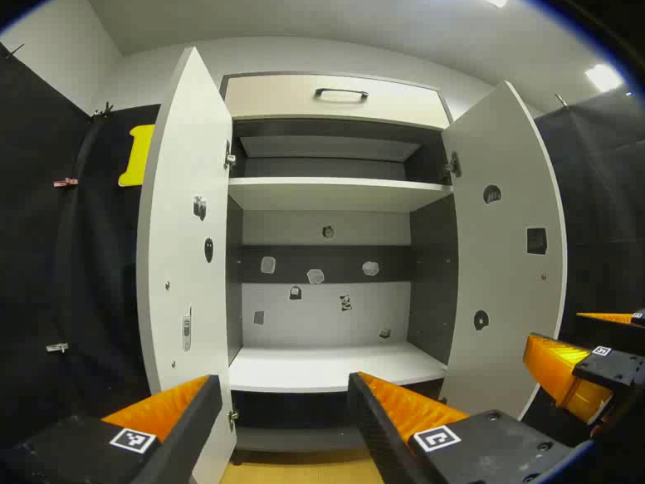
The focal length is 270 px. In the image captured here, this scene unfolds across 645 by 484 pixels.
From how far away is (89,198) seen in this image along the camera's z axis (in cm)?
71.5

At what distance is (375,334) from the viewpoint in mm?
742

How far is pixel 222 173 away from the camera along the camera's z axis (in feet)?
1.451

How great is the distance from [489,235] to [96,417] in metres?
1.452

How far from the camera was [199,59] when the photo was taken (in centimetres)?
26.9

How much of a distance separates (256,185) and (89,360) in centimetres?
98.4

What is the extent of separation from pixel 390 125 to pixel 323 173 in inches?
10.91

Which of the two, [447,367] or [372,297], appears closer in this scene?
[447,367]

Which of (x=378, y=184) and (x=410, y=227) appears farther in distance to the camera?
(x=410, y=227)

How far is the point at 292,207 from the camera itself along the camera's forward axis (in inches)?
27.90

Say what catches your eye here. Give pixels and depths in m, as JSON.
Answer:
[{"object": "dark handle", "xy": [339, 92], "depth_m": 0.504}, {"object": "white shoe cabinet", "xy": [334, 366], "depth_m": 0.549}]

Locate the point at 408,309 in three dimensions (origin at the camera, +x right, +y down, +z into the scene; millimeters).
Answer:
(265, 226, 756)

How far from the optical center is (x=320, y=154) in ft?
2.369

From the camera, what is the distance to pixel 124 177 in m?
0.774

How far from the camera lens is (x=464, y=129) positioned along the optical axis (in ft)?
1.461

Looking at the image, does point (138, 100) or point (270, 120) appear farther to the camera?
point (138, 100)

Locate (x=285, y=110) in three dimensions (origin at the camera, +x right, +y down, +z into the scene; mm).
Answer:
(-66, -312, 490)

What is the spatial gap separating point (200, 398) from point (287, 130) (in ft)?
1.970
